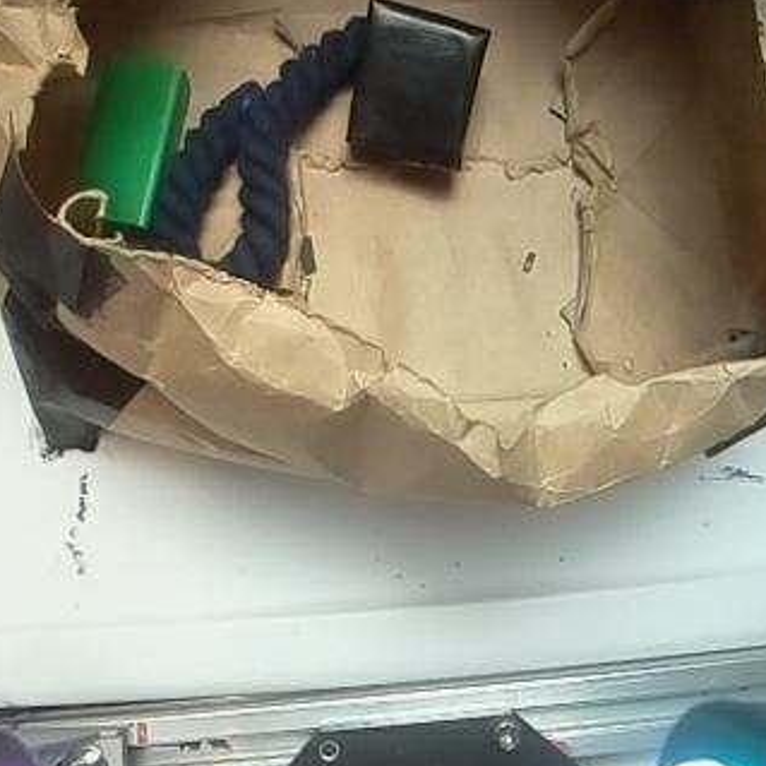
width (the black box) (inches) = 1.6
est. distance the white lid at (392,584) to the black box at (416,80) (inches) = 6.8
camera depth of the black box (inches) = 10.4
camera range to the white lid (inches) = 11.0
